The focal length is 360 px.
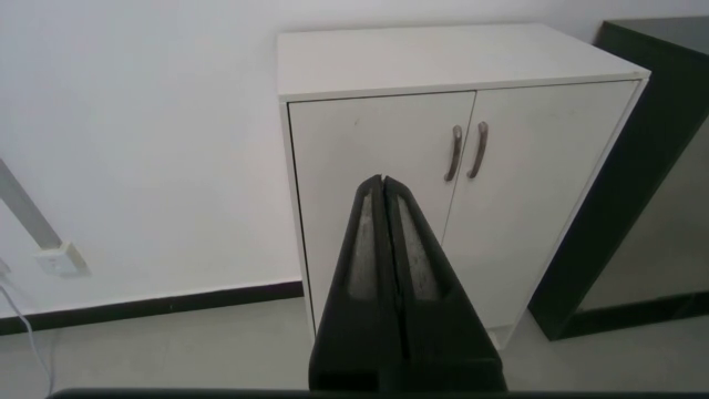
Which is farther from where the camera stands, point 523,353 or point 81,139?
point 523,353

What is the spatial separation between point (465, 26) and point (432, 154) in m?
0.360

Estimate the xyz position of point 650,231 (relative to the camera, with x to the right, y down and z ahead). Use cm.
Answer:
(75.6, 7.1, 90.6)

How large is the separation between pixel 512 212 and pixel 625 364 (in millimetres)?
796

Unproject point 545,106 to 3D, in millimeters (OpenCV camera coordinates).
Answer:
(325, -165, 607)

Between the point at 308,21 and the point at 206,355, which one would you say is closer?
the point at 308,21

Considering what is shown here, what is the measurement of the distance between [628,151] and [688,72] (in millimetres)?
196

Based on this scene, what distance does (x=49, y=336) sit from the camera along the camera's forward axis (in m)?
1.079

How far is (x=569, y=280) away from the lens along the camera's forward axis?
107.5 cm

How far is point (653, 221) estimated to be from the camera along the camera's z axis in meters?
0.876

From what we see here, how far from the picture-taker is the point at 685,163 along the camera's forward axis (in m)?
0.746

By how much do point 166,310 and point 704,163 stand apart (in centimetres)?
147.4

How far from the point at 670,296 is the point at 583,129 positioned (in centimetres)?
98.3

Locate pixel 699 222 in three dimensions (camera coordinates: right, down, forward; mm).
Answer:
(884, 48, 910)

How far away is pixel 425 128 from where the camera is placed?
1.947 ft

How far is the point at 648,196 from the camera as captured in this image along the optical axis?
81.4 cm

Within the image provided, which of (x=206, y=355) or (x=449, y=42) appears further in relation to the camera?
(x=206, y=355)

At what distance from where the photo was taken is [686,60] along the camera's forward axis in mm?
713

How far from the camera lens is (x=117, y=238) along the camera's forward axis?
994mm

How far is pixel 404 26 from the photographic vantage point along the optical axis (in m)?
0.767

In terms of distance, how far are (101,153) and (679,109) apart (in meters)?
1.264
